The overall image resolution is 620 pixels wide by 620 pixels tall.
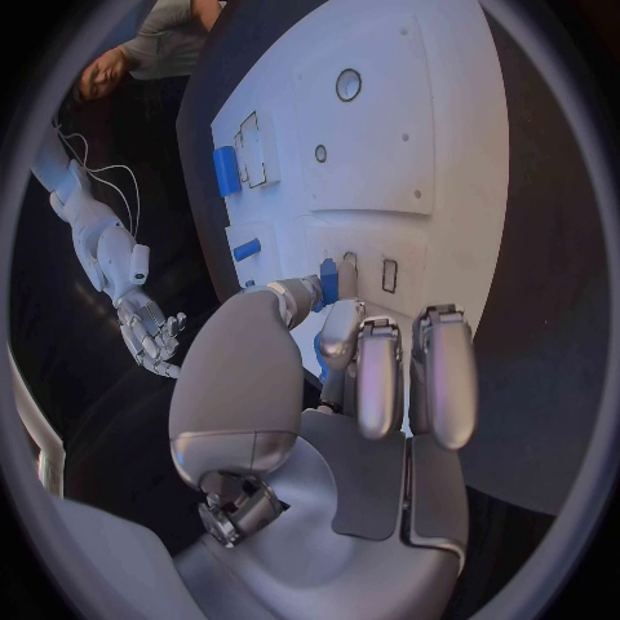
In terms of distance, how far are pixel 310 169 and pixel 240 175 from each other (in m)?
0.126

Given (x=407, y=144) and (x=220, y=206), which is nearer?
(x=407, y=144)

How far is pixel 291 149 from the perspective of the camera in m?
0.151

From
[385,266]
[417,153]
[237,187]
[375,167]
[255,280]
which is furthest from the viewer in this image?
[255,280]

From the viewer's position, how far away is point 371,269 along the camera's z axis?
14.7 cm

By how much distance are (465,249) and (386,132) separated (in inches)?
3.34

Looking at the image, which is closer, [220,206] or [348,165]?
[348,165]

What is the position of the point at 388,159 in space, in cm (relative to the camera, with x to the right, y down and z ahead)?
(5.2, -8.4, 10.0)

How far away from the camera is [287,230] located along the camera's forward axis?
204mm

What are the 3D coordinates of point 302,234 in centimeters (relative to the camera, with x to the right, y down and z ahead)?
(-1.1, -6.8, 19.1)

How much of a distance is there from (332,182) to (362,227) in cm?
4.0

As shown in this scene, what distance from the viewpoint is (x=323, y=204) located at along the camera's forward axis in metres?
0.150

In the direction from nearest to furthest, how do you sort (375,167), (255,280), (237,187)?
(375,167) → (237,187) → (255,280)

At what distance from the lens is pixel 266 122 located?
0.471 ft

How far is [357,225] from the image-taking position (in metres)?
0.144

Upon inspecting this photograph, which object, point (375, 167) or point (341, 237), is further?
point (341, 237)

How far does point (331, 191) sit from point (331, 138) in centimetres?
3.7

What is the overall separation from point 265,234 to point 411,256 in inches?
6.97

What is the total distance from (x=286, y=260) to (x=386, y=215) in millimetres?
141

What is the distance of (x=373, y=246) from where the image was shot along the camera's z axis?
137 millimetres

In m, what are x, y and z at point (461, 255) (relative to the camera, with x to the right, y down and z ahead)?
(0.105, -0.032, 0.097)

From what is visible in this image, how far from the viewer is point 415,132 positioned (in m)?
0.080

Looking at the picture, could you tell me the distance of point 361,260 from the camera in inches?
5.92
